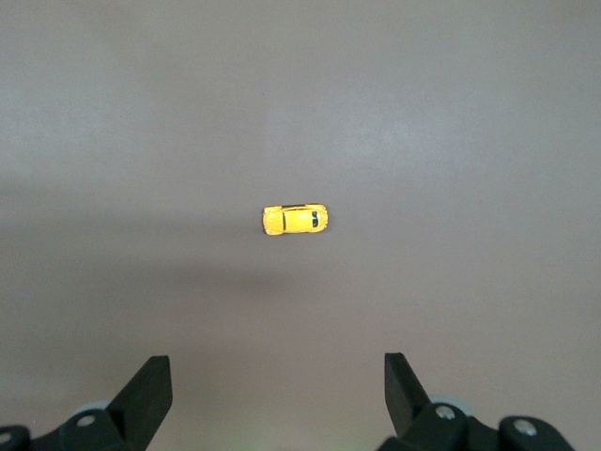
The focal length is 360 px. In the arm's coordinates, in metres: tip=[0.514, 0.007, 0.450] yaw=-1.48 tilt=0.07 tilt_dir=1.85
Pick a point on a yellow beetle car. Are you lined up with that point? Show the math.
Yellow beetle car: at (303, 218)
Spot straight below the gripper: (312, 229)
Error right in the image ≈ -0.012 m
Error up in the image ≈ 0.019 m
Image right, in the arm's axes = (cos(yaw), sin(yaw)) = (cos(-1.48), sin(-1.48)) = (0.091, -0.996)
Image up, in the arm's axes = (-sin(yaw), cos(yaw)) = (0.996, 0.091)
Move = error right × image right + error up × image up = -0.012 × (0.091, -0.996) + 0.019 × (0.996, 0.091) = (0.018, 0.014) m
New position = tip + move = (0.514, 0.007) + (0.018, 0.014) = (0.532, 0.021) m
Distance to move = √(0.018² + 0.014²) = 0.023 m
Lined up (within 0.02 m)? 0.023 ≥ 0.02, so no
